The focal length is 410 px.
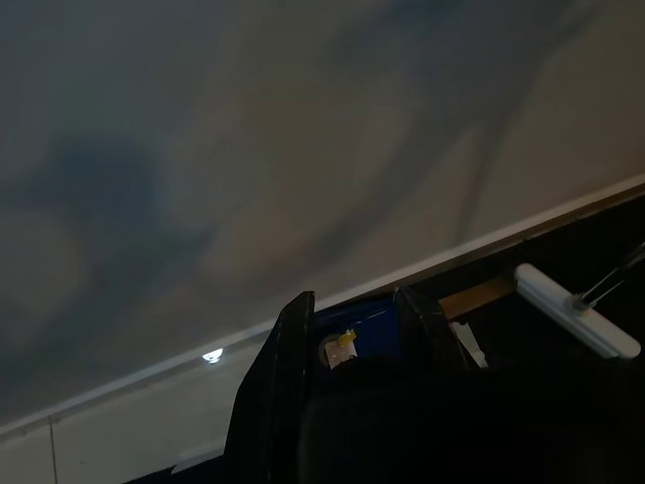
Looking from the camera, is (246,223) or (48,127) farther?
(246,223)

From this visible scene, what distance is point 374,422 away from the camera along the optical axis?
70 millimetres

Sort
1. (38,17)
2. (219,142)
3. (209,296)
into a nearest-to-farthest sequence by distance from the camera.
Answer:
(38,17)
(219,142)
(209,296)

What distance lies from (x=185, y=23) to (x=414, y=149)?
0.195 m

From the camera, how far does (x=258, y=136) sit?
25.3 cm

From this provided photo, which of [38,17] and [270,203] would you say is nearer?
[38,17]

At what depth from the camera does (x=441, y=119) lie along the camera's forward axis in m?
0.297

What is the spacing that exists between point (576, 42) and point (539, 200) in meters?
0.260

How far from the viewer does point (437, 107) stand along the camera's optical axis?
0.932 ft

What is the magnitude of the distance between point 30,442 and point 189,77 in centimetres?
83.3

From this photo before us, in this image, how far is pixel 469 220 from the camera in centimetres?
48.3

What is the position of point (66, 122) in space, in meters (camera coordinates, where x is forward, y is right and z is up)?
(0.201, -0.128, 0.058)

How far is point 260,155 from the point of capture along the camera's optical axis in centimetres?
27.0

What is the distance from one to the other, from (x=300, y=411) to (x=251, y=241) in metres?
0.294

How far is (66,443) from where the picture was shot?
0.718 meters

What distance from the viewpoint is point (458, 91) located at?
276 mm

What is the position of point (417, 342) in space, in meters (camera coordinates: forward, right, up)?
(0.098, 0.022, -0.024)

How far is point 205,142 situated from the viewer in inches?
9.56

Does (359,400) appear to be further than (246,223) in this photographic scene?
No

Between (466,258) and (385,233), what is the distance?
0.682 feet

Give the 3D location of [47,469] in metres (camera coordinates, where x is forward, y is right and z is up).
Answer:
(0.715, -0.485, -0.399)

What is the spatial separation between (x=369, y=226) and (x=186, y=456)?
521 millimetres

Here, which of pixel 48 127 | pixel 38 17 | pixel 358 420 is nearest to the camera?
pixel 358 420
